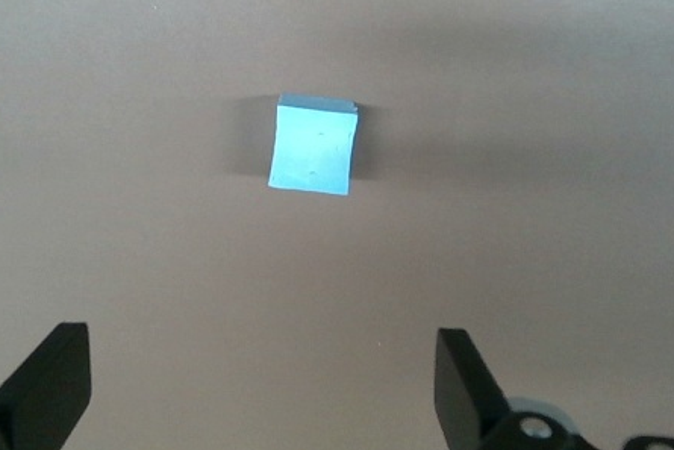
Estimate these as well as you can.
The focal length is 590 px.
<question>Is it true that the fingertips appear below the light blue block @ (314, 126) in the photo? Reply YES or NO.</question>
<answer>YES</answer>
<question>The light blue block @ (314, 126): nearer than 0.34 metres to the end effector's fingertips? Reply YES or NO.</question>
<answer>YES</answer>
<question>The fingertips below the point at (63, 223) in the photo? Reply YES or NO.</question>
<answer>YES</answer>
